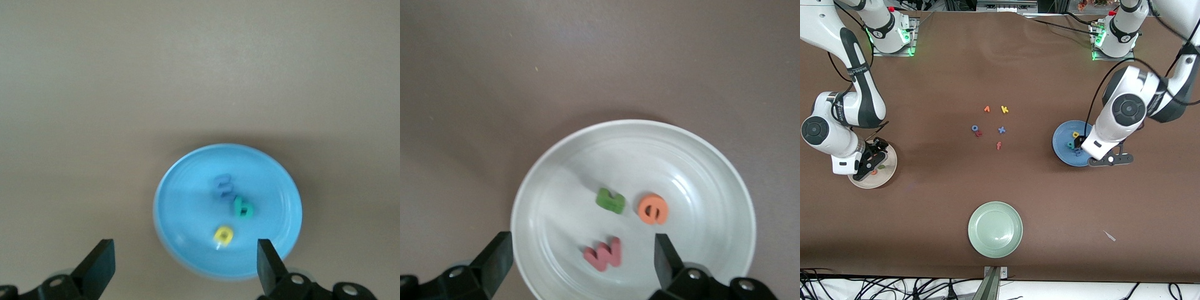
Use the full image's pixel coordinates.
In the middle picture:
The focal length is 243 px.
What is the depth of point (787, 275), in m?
0.224
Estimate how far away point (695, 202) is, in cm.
20.8
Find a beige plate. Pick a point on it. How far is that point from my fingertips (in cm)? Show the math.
Where the fingertips would meet: pixel (585, 239), depth ≈ 16.4 cm
Beige plate: pixel (545, 176), depth ≈ 19.9 cm
Forward = object depth - fingertip depth = 19.9 - 16.4 = 3.5 cm
Right of the fingertips ≈ -3.5 cm
Down from the fingertips ≈ -3.9 cm
Straight-line distance = √(forward² + right² + down²) = √(3.5² + (-3.5)² + (-3.9)²) = 6.3 cm
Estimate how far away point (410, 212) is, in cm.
23.0
